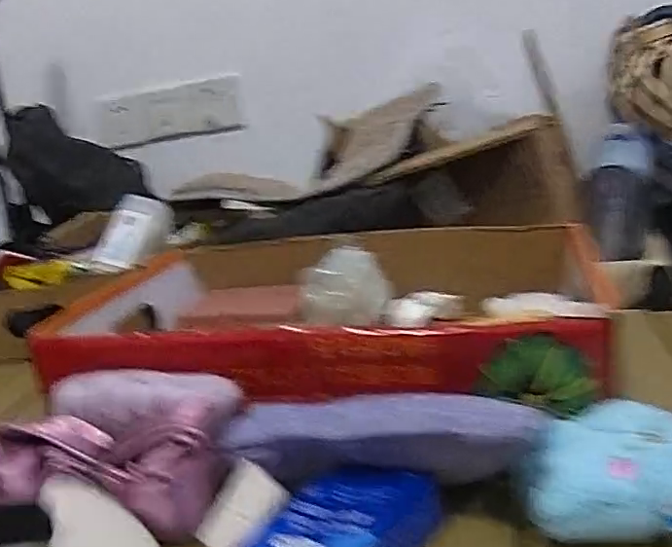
1. Compare the depth of the pink cloth located at (115, 461) and the light blue plush located at (620, 471); which is closer to the camera?
light blue plush
2. i need the depth for the lilac pillow located at (377, 432)
Measure in mm. Roughly is fine. Leave out the unit.
283
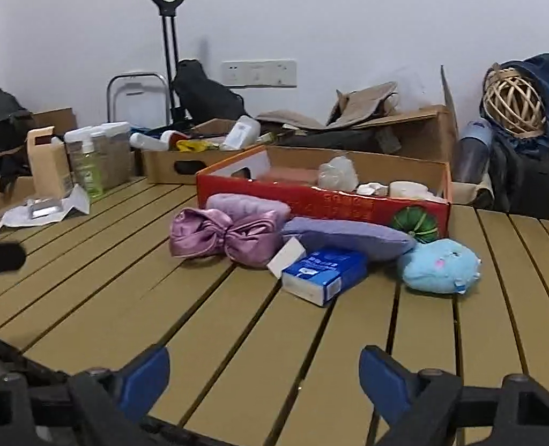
3. Compare the depth of the spot at pixel (168, 65) and the red box located at (318, 198); which is closer to the camera?
red box located at (318, 198)
4. i need the depth for the lilac pillow located at (349, 237)
Measure in mm. Roughly is fine. Leave out the unit.
393
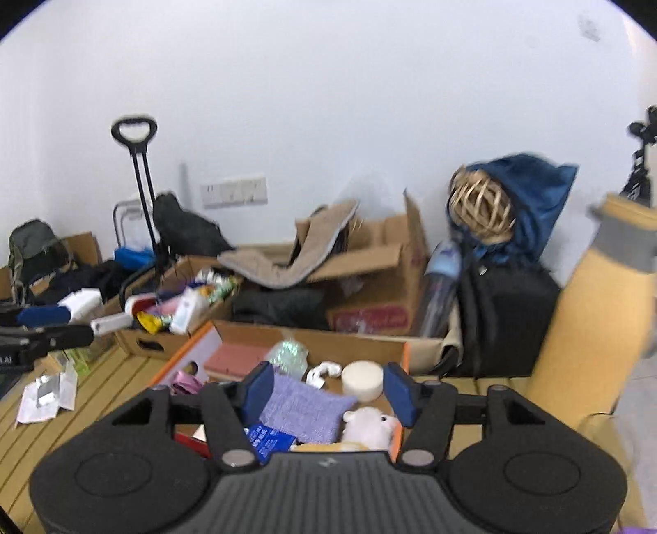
5. Compare the depth of the spot at pixel (232, 48) and the spot at pixel (552, 365); which is closer to the camera?
spot at pixel (552, 365)
6. i need the depth for the spot at pixel (437, 53)
Measure in mm. Roughly is fine. Leave out the unit.
628
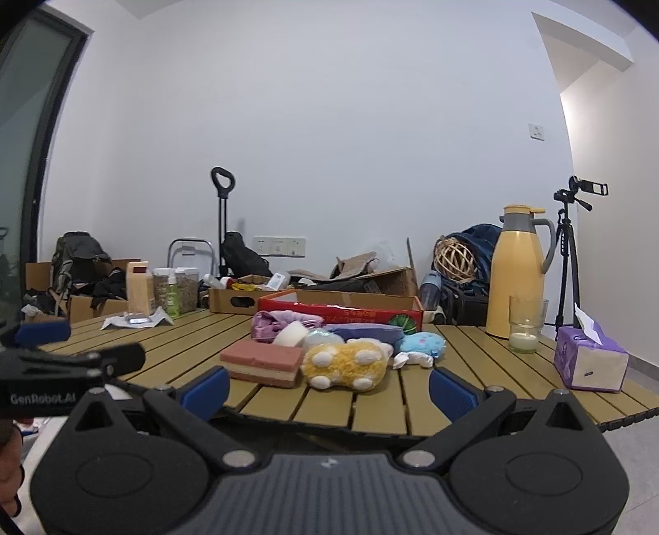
7. Compare the depth of the red box located at (342, 312) and the spot at pixel (109, 282); which is closer to the camera?
red box located at (342, 312)
8. i need the depth for the spot at pixel (348, 114)
Measure in mm. Roughly is fine. Leave out the unit.
1265
